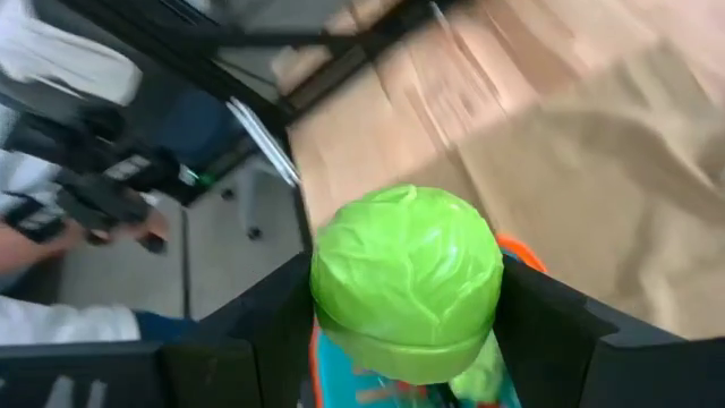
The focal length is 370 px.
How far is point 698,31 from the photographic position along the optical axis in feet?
1.150

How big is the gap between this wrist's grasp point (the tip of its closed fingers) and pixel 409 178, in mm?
378

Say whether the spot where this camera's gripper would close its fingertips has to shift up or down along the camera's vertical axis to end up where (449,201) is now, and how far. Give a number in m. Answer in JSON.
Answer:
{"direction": "up", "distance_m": 0.019}

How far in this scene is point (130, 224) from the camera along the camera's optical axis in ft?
1.826

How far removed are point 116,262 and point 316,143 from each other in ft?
8.858

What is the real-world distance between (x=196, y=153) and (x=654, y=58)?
2.452 feet

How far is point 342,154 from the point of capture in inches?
22.12

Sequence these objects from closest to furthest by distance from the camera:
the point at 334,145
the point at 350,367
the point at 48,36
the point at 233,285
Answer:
the point at 350,367 < the point at 334,145 < the point at 48,36 < the point at 233,285

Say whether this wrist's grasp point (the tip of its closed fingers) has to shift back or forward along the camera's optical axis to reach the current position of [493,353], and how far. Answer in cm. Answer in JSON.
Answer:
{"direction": "forward", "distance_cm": 22.3}

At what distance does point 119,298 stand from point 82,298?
58.2 cm

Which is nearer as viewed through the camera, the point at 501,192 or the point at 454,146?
the point at 501,192

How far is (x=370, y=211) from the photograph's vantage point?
0.089 meters

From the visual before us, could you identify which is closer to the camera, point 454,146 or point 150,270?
point 454,146

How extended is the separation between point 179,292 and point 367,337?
91.38 inches

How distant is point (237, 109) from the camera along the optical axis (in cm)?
57.9

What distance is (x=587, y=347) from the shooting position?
0.061 meters

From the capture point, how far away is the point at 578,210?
0.360 metres

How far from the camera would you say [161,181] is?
67.8 cm

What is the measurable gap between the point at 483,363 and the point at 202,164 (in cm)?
63.8

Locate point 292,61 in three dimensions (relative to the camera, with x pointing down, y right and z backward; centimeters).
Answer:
(-26.8, -14.3, -69.3)

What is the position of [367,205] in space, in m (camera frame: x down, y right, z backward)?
(0.000, 0.000, -0.090)

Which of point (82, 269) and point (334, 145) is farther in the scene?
point (82, 269)

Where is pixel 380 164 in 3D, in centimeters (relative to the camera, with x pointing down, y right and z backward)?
(-5.4, 1.6, -51.6)

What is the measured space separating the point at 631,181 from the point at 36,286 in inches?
176.42

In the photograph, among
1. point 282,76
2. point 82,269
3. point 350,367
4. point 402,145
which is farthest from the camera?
point 82,269

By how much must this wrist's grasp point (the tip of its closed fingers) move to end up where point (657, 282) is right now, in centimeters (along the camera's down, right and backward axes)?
(4.8, 23.3, -19.7)

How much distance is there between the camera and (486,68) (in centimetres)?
46.8
